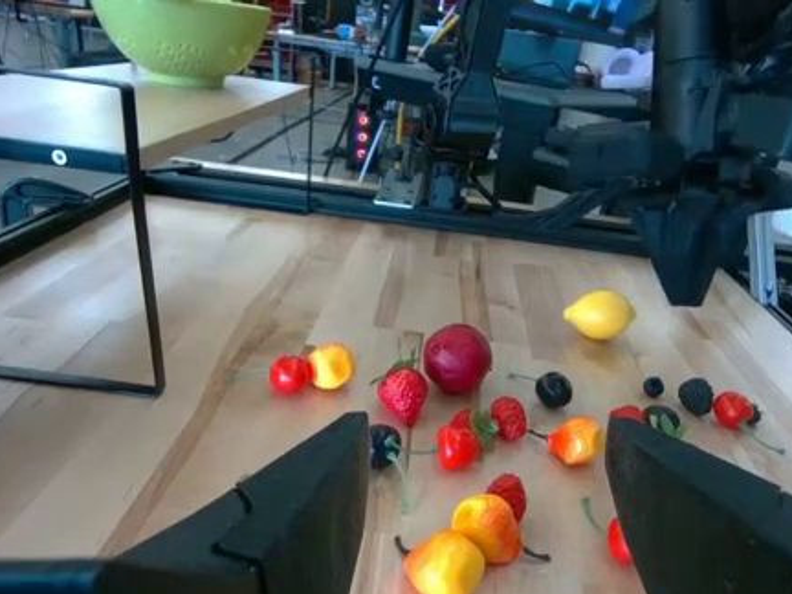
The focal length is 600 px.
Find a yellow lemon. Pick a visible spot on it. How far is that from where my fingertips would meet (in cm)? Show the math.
Where the fingertips would meet: pixel (491, 439), depth ≈ 11.0 cm
Yellow lemon: pixel (600, 316), depth ≈ 51.8 cm
Forward = object depth − fingertip depth = 51.8 − 11.0 = 40.8 cm
Right of the fingertips ≈ 13.3 cm
Down from the fingertips ≈ -3.6 cm
Total distance = √(forward² + right² + down²) = √(40.8² + 13.3² + (-3.6)²) = 43.1 cm
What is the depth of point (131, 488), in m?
0.31
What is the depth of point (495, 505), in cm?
28.7
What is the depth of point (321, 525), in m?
0.08
